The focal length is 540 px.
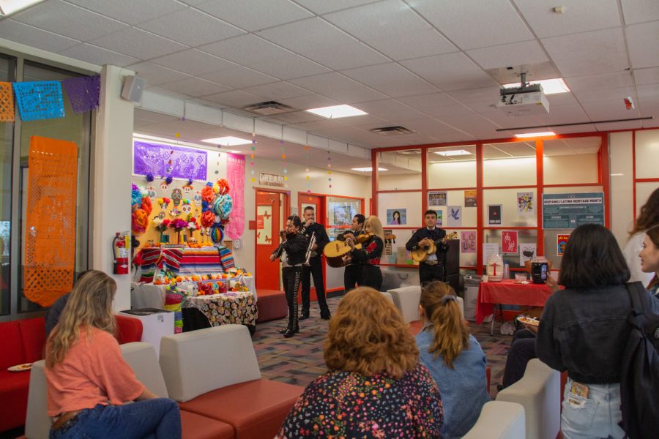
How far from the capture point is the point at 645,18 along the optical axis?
3.86 metres

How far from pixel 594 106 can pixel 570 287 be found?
5238mm

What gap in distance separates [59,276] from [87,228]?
0.52 meters

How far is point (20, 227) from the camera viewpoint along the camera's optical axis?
4645 millimetres

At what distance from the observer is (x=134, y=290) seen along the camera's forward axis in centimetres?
646

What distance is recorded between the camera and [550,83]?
5.64 metres

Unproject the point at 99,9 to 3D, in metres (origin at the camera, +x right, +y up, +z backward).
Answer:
(-1.62, 1.48, -3.77)

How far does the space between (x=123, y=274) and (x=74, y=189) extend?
3.02 feet

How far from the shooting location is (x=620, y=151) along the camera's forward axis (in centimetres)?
796

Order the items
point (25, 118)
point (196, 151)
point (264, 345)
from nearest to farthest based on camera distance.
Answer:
1. point (25, 118)
2. point (264, 345)
3. point (196, 151)

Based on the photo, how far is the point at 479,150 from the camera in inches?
353

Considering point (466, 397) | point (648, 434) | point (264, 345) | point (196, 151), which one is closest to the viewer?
point (648, 434)

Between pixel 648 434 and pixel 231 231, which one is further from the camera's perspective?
pixel 231 231

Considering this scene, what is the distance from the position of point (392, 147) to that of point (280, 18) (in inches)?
236

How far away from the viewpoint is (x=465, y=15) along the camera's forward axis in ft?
12.6

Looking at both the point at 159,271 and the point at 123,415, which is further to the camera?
the point at 159,271

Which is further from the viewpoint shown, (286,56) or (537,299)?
(537,299)

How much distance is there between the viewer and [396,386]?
1672 mm

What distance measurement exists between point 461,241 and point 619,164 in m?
2.61

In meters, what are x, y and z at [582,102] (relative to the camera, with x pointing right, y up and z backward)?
(2.99, 1.39, -6.34)

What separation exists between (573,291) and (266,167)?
8.05 meters

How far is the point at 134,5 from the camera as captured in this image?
3693mm

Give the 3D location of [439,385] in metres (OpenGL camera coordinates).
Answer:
(0.49, -0.74, -2.39)
